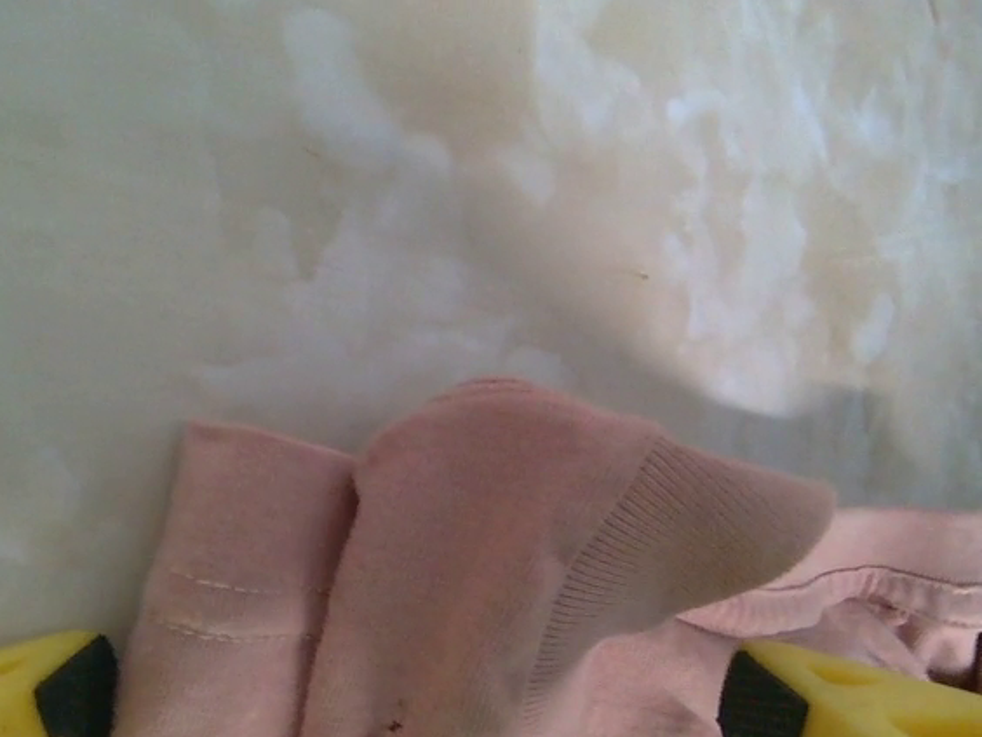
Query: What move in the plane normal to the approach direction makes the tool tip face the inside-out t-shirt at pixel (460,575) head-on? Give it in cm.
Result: 0.5 right, 1.6 up
